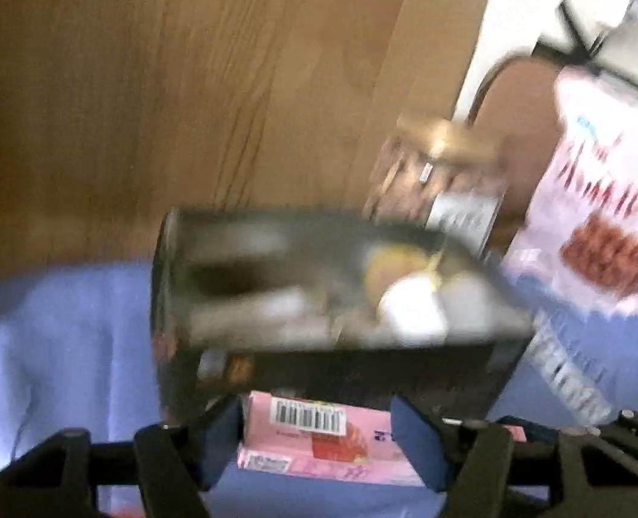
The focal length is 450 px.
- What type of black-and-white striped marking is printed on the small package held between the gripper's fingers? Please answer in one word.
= Barcode
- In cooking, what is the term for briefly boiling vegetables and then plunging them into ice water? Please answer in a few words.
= Blanching
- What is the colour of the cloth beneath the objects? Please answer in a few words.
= Blue
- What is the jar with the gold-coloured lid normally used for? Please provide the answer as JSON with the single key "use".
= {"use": "storing food"}
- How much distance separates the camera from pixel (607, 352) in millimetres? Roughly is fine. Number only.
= 354
